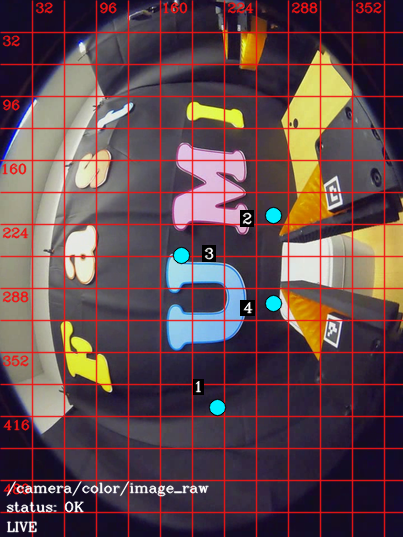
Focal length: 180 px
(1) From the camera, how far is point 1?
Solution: 55.9 cm
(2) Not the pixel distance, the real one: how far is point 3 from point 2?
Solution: 45.4 cm
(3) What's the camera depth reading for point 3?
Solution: 62.9 cm
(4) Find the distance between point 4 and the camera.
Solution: 66.8 cm
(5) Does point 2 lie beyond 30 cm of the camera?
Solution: yes
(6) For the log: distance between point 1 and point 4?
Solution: 51.0 cm
